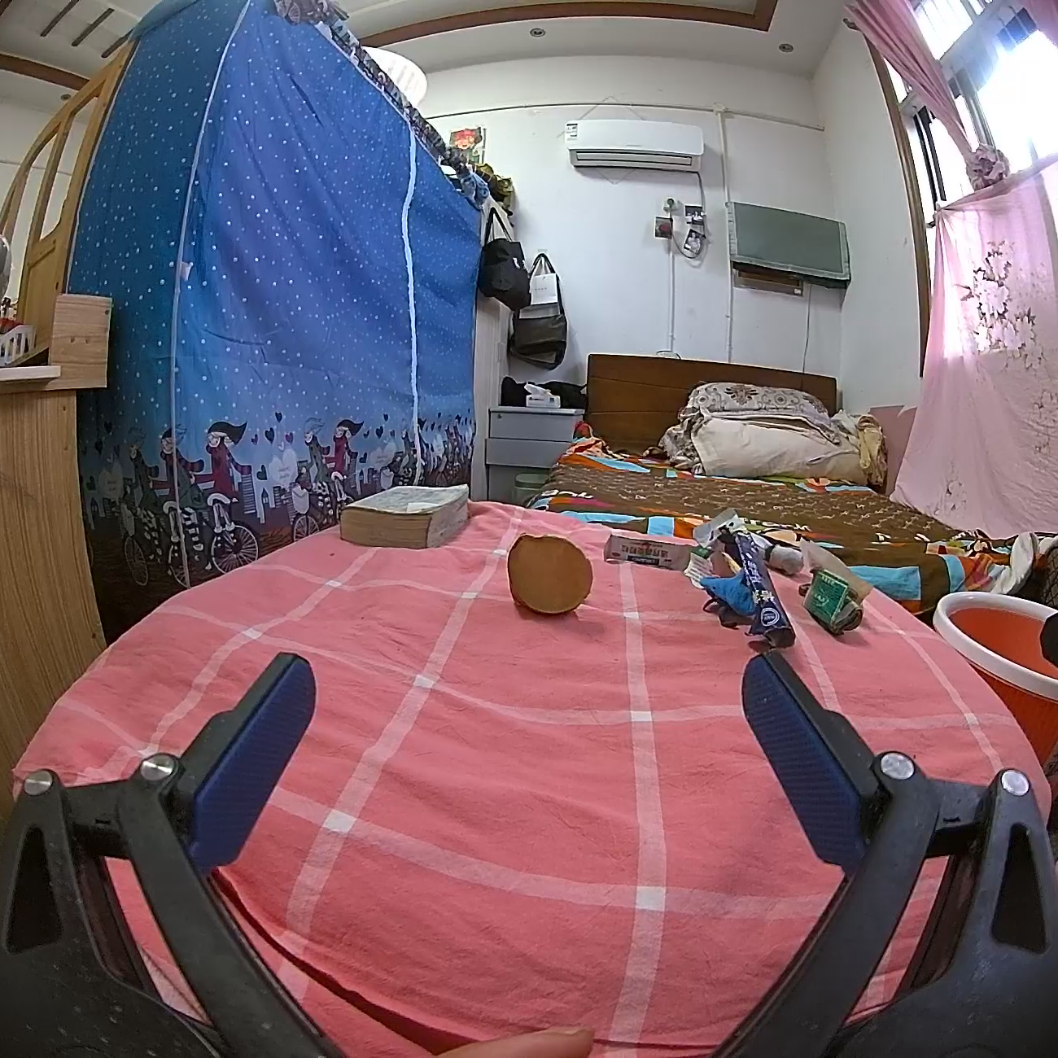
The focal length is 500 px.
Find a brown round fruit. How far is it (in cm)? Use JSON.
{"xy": [550, 574], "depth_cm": 30.2}
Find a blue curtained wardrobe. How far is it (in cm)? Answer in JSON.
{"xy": [247, 326], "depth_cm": 73.1}
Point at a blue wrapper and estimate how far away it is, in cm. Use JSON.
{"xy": [758, 587], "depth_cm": 27.9}
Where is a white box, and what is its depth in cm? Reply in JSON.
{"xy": [646, 554], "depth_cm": 41.0}
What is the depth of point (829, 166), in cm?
209.6
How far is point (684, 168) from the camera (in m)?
2.289
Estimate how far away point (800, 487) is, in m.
1.781
